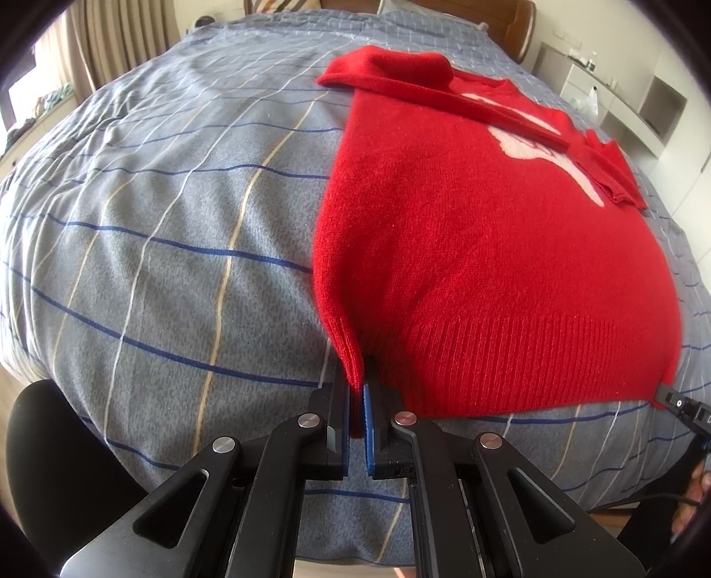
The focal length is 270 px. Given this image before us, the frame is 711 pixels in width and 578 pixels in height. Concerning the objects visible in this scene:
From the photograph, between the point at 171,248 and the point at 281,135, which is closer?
the point at 171,248

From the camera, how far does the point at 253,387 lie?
0.323ft

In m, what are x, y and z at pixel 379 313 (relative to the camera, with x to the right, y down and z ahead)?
(0.010, 0.007, 0.102)

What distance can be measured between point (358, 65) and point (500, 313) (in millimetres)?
243

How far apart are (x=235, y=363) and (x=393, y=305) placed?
66 millimetres

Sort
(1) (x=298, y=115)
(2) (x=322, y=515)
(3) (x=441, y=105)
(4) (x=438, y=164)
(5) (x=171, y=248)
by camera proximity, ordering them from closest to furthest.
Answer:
1. (2) (x=322, y=515)
2. (5) (x=171, y=248)
3. (4) (x=438, y=164)
4. (1) (x=298, y=115)
5. (3) (x=441, y=105)

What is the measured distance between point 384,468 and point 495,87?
50.7 centimetres

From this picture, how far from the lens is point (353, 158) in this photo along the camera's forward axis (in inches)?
5.00

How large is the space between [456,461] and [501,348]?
0.171 feet

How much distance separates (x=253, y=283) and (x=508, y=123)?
266 mm

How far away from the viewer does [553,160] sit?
176mm

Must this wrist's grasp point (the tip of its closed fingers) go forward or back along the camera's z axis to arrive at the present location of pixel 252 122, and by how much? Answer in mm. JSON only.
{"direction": "forward", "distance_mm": 31}

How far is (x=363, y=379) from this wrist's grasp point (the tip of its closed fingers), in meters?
0.04

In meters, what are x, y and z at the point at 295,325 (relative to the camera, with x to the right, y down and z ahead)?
(-0.022, 0.011, 0.104)

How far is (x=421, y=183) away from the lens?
4.89 inches

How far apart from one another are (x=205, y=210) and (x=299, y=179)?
5.1 cm

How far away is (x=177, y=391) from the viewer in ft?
0.30

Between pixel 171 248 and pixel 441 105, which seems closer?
pixel 171 248

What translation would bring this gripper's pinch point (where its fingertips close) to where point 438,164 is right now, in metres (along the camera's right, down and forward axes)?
(0.048, -0.107, 0.004)

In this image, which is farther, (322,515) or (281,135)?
(281,135)

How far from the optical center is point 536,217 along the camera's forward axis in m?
0.12

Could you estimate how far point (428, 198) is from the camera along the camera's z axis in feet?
0.39

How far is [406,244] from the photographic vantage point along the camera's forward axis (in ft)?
0.35

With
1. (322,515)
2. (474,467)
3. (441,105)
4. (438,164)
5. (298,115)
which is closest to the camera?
(474,467)

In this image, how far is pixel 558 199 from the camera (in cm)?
13.5

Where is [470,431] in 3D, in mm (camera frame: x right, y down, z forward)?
(49, 56, 95)

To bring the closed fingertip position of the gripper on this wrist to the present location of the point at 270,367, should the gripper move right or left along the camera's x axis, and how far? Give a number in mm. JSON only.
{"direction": "left", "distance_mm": 31}
